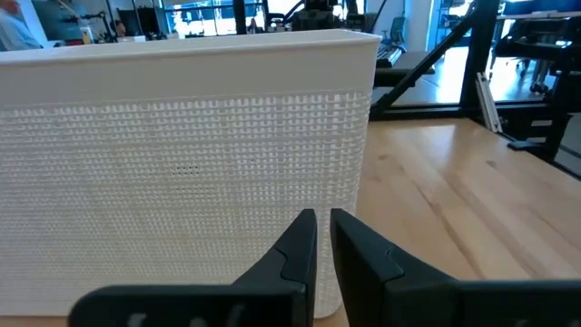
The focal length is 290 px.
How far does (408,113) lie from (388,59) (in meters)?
0.43

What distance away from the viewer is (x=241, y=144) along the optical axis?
165 millimetres

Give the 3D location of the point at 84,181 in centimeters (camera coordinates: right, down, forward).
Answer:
(-13.0, 0.9, 18.1)

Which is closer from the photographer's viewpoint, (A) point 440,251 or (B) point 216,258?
(B) point 216,258

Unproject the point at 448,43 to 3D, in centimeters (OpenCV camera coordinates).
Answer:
(36.0, -28.6, 67.5)

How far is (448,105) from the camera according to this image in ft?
2.46

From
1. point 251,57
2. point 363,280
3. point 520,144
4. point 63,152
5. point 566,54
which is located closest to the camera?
point 363,280

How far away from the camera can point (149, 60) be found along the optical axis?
5.66 inches

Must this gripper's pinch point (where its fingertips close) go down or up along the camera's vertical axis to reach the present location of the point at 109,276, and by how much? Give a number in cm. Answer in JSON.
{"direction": "down", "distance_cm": 6.6}

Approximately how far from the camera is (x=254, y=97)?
15.2cm

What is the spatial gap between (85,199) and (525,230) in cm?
43.6

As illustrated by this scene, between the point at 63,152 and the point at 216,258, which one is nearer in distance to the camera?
the point at 63,152

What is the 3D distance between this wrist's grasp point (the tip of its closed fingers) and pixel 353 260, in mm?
34

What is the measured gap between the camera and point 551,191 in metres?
0.41

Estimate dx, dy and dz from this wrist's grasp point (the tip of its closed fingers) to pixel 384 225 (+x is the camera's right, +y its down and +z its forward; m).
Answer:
(0.103, 0.054, 0.254)

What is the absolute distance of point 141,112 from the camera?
0.518ft

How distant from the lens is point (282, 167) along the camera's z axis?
0.17 metres

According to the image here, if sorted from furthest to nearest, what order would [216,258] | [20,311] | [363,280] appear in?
[20,311], [216,258], [363,280]

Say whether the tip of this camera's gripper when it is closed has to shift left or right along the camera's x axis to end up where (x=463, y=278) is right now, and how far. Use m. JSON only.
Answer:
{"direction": "right", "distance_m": 0.156}

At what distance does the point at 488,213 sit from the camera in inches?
14.64

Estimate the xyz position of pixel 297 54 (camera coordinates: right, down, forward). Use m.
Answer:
(0.002, -0.054, 0.141)

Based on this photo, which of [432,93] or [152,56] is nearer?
[152,56]

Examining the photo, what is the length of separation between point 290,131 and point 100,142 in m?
0.11

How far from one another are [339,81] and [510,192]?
400 millimetres

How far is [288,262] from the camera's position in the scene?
0.217ft

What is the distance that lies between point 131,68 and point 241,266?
0.14 m

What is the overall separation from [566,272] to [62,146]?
1.410ft
